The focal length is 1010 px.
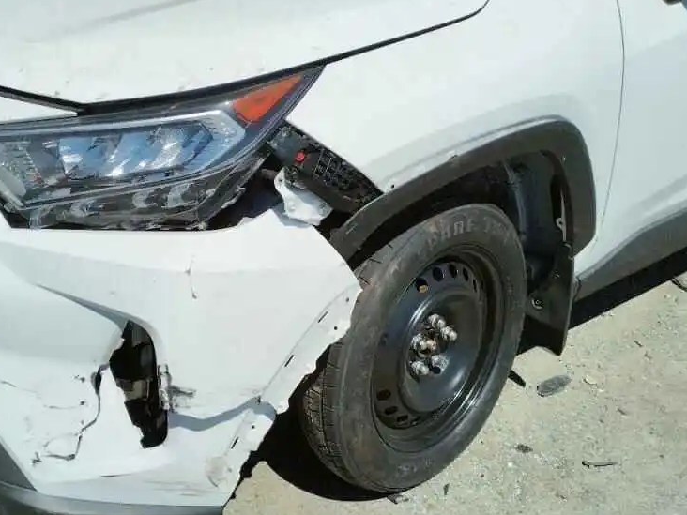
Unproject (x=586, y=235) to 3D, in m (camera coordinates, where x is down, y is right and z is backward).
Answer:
(-0.05, 0.61, -2.61)

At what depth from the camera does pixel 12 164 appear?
1811mm

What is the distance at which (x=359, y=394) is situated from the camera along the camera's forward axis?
2256 mm

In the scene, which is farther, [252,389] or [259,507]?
[259,507]

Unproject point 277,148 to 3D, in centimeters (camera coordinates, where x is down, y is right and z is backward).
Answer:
(-20, -12, -187)

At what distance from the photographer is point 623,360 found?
3.29m

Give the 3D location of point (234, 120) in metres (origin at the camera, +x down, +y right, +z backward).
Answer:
(-0.26, -0.20, -1.87)

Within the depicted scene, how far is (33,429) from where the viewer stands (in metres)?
1.86

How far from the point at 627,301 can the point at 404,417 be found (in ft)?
4.52

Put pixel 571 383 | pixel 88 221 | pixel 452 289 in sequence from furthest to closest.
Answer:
pixel 571 383, pixel 452 289, pixel 88 221

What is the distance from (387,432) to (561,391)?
834 mm

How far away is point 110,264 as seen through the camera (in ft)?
5.79

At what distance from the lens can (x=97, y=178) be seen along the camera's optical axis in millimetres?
1817

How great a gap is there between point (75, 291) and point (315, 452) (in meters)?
0.84

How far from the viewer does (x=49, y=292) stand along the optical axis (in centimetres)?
178

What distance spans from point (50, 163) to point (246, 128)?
1.21ft

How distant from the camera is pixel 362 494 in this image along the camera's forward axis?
8.64 feet

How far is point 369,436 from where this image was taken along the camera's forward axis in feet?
7.77

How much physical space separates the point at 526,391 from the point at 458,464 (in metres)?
0.43

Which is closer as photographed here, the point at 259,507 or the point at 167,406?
the point at 167,406

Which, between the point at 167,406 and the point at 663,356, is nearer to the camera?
the point at 167,406

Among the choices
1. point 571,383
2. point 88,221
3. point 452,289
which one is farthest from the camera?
point 571,383

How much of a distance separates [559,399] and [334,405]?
3.61 feet
